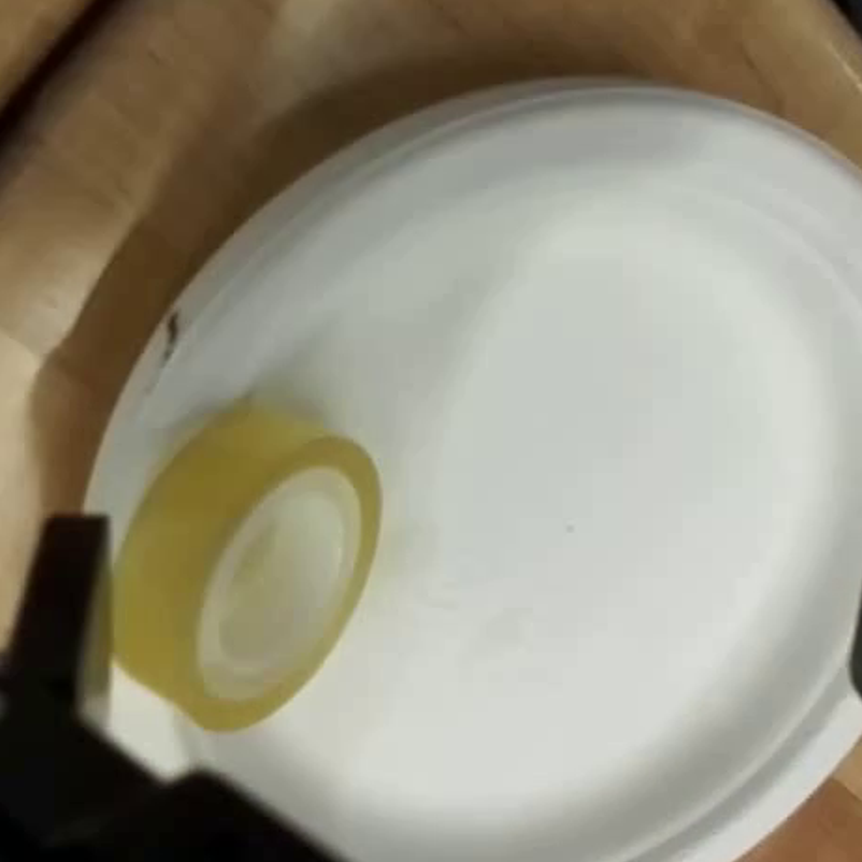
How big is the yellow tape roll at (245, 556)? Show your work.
Actual size ~ 4.3 cm
Edge pixels: (174, 701), (312, 425)
Apparent size = sqrt((312 - 174)**2 + (701 - 425)**2) = 309 px
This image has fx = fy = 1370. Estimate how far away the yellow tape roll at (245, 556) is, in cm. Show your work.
Distance from the camera = focal length * actual size / apparent size = 1370 * 4.3 / 309 = 19.1 cm
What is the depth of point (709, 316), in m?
0.223
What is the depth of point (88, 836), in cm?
9.0
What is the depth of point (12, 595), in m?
0.220
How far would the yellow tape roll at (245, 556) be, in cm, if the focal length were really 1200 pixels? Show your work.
Distance from the camera = focal length * actual size / apparent size = 1200 * 4.3 / 309 = 16.7 cm
